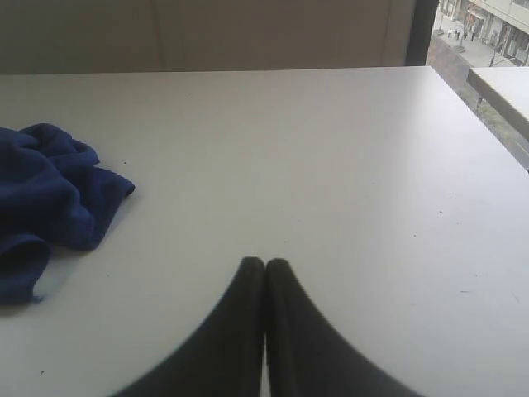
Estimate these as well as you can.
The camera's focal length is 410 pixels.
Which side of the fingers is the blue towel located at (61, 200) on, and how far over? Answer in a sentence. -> The arm's lateral step to align the jaws with the blue towel is 175 mm left.
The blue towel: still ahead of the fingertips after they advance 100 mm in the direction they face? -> yep
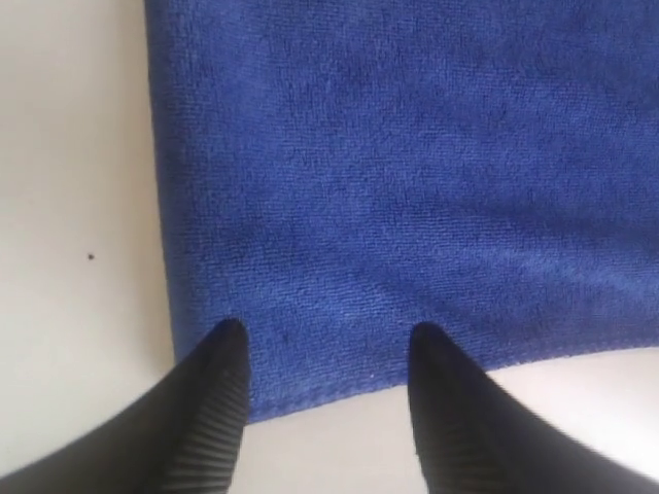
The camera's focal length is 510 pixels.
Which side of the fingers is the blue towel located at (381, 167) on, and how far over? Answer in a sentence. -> The arm's lateral step to align the jaws with the blue towel is 18 mm right.
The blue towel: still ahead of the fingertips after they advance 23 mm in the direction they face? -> yep
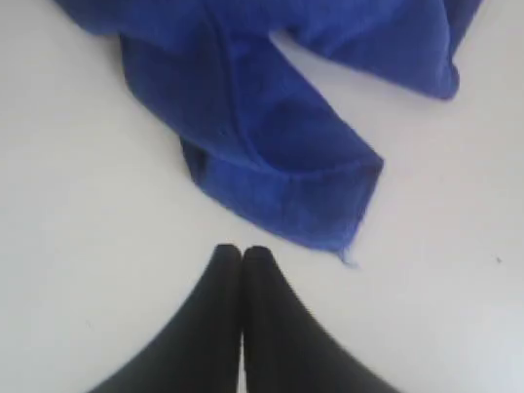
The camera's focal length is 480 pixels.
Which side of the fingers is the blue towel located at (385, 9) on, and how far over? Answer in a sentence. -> The arm's lateral step to align the jaws with the blue towel is 64 mm right.
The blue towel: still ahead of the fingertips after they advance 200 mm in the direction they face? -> nope
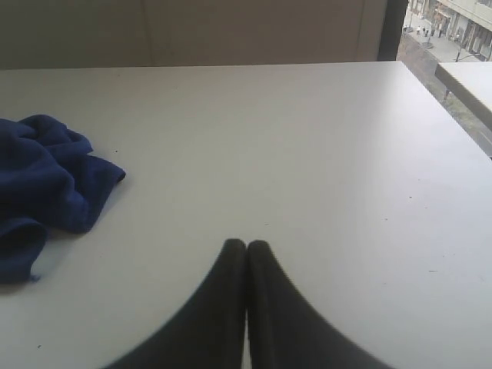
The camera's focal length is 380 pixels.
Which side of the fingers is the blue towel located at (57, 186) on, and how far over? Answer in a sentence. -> The arm's lateral step to align the jaws with the blue towel is 175 mm left.
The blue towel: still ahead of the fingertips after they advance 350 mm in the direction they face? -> nope
